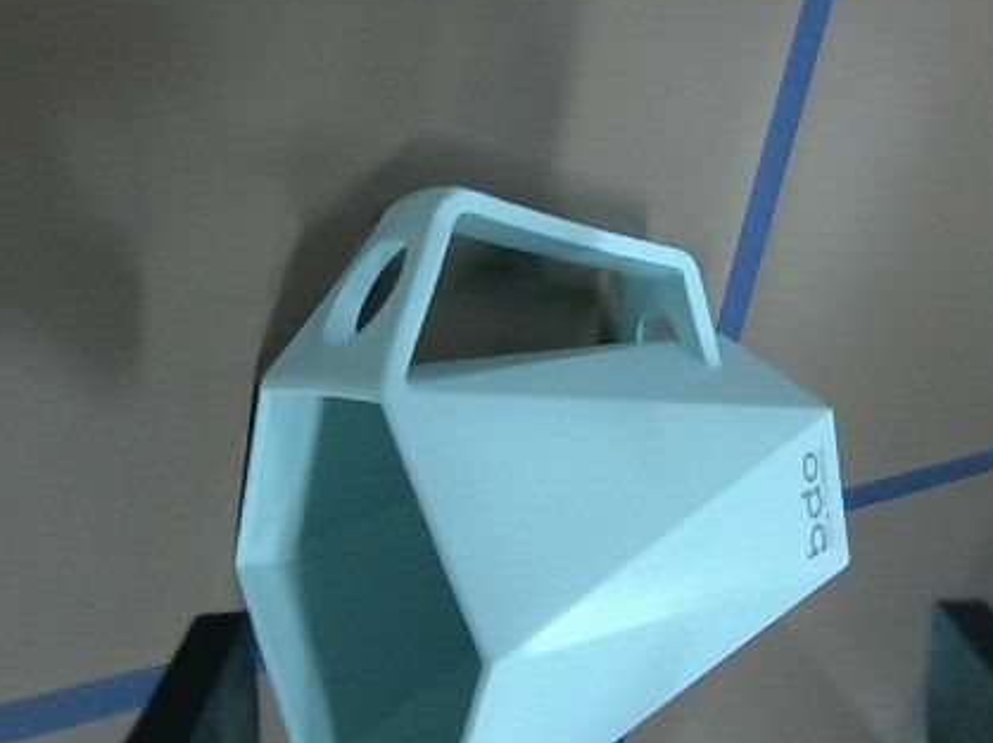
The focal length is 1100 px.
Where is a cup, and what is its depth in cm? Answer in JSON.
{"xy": [542, 566], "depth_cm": 17.0}
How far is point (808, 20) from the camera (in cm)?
25.8
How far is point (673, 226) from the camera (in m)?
0.259
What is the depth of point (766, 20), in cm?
25.0
